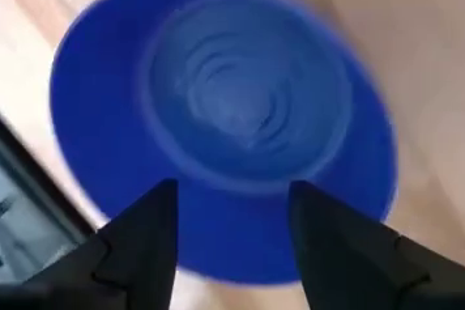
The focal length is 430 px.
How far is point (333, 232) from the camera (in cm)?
7.8
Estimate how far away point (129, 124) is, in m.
0.17
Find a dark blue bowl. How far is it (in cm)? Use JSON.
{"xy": [213, 90], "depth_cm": 16.8}
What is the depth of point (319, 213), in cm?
8.5
